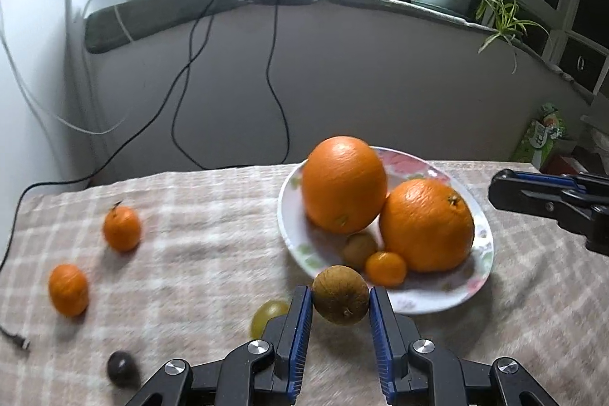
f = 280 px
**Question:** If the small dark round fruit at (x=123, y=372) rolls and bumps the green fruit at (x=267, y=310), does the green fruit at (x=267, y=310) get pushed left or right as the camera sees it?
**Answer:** right

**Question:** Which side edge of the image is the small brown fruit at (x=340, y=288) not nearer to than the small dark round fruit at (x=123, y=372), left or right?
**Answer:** left

